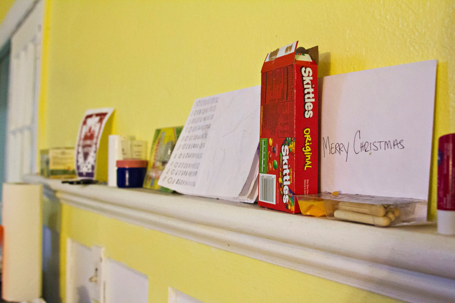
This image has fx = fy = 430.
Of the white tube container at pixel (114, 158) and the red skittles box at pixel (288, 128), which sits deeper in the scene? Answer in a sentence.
The white tube container sits farther back.

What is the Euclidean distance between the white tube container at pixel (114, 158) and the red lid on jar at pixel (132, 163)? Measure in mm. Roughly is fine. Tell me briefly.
Just about 57 millimeters.

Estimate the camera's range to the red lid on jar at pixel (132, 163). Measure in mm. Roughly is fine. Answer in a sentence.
It's 744 millimeters away.

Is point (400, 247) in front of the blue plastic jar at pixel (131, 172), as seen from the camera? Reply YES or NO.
YES.

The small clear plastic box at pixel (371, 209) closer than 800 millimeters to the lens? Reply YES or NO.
YES.

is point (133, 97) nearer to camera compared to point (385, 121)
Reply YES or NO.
NO.

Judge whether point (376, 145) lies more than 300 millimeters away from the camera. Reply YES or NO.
YES.

